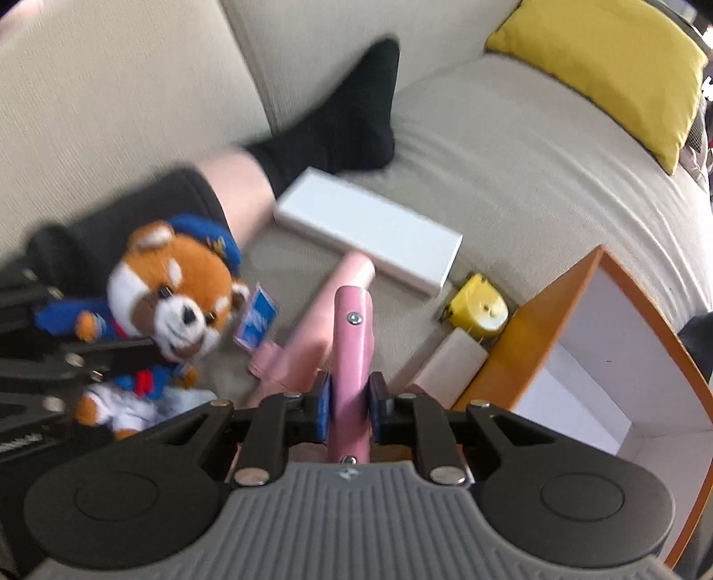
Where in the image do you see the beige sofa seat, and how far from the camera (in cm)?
(513, 147), 34.5 cm

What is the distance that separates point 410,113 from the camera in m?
0.375

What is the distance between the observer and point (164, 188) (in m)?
0.221

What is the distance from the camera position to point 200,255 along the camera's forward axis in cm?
15.7

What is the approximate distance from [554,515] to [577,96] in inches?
26.09

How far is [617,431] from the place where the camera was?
0.222m

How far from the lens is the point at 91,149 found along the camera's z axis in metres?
0.201

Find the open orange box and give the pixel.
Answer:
(579, 339)

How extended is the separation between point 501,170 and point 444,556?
374 millimetres

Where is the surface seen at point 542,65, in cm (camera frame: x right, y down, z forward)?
(34.9, -44.4, 43.5)

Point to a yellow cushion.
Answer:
[611, 67]

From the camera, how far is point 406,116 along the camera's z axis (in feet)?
1.218

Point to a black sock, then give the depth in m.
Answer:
[348,130], 0.315 m

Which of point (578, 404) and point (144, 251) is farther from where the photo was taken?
point (578, 404)

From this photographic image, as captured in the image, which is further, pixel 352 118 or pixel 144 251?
pixel 352 118

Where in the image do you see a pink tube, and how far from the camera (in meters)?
(312, 321), 0.234 meters

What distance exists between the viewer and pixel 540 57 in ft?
1.403

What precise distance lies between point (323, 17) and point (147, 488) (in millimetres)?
429

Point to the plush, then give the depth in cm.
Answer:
(174,295), 14.5 cm

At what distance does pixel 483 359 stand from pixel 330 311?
0.382 ft

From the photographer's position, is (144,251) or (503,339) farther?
(503,339)

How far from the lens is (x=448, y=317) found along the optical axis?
0.260 m

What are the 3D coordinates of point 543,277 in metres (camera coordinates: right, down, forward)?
(0.175, -0.022, 0.277)
